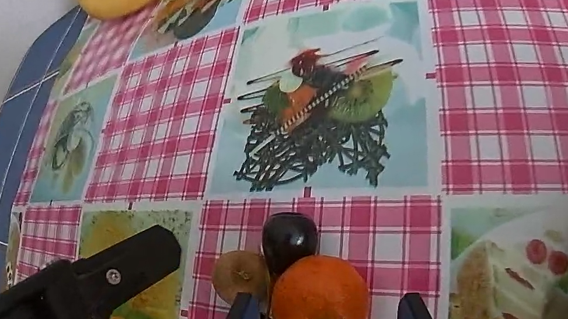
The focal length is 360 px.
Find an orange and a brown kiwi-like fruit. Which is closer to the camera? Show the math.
Orange: at (319, 297), depth ≈ 12.3 cm
Brown kiwi-like fruit: at (240, 271), depth ≈ 14.4 cm
Compare the depths: 12.3 < 14.4
Answer: orange
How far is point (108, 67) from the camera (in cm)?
27.4
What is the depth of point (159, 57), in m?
0.245
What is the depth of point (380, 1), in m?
0.187
